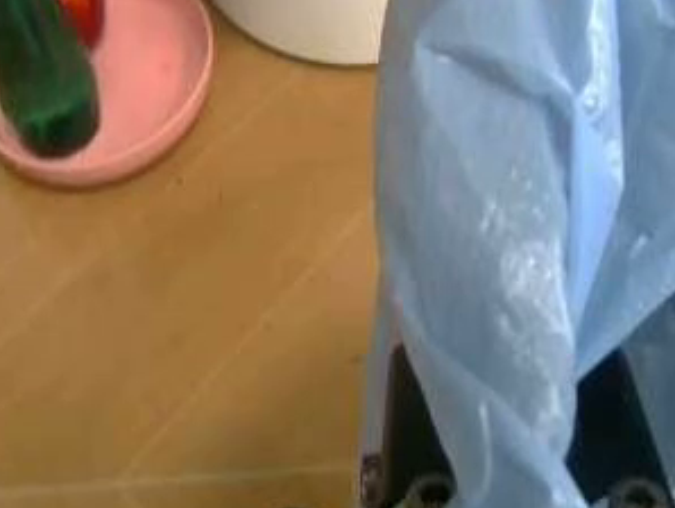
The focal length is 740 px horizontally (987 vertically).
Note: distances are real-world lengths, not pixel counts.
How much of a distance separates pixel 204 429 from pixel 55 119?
0.825ft

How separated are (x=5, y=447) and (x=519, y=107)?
0.548 meters

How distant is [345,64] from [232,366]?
264mm

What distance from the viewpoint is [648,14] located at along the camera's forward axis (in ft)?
0.350

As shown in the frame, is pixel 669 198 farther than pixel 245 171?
No

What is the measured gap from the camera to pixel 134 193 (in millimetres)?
671

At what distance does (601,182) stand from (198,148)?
0.618 metres

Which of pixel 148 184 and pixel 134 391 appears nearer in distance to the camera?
pixel 134 391

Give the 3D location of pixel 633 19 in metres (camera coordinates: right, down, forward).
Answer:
(0.044, -0.026, 0.107)

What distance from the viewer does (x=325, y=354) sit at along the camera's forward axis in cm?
58.6

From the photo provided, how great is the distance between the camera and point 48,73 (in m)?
0.646

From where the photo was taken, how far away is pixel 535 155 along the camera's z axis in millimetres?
96

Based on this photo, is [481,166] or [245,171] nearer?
[481,166]

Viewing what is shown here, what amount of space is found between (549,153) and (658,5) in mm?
29

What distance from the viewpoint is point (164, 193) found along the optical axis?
670 mm

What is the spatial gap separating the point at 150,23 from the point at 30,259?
21.9 cm

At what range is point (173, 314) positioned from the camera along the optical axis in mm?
611

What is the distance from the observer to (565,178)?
9.6 cm

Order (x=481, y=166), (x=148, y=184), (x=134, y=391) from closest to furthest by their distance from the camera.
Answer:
(x=481, y=166)
(x=134, y=391)
(x=148, y=184)

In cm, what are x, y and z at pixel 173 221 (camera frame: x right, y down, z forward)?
(-13.7, -2.0, 65.5)

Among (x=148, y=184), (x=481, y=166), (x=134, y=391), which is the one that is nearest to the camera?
(x=481, y=166)

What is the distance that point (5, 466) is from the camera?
0.556 meters

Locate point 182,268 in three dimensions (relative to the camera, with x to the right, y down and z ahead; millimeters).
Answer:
(-125, 10, 631)
